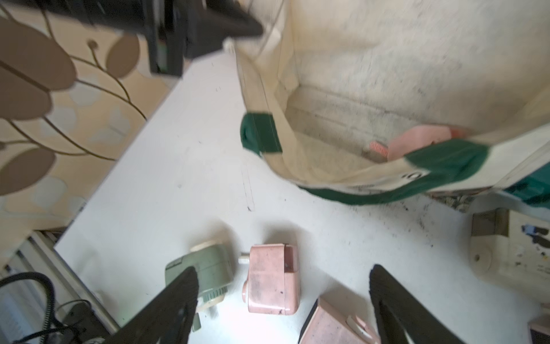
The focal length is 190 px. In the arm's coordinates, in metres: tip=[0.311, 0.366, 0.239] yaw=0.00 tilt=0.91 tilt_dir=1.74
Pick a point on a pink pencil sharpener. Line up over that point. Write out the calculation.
Pink pencil sharpener: pixel (272, 284)
Where the gripper would land: (306, 269)
Error right in the image ~ -0.040 m
Error up in the image ~ -0.015 m
Image right, in the arm's axes = (cos(yaw), sin(yaw)) = (cos(0.00), sin(0.00)) = (1.000, 0.000)
Image up, in the arm's axes = (-sin(yaw), cos(yaw)) = (0.000, 1.000)
Move = error right * image right + error up * image up = -0.040 * (1.000, 0.000) + (-0.015) * (0.000, 1.000) = (-0.040, -0.015) m
Target = tip + move = (0.311, 0.366) + (-0.040, -0.015) = (0.271, 0.351) m
Length of the move = sqrt((-0.040)**2 + (-0.015)**2) = 0.043 m
Lined up already (within 0.02 m)? 0.043 >= 0.02, so no
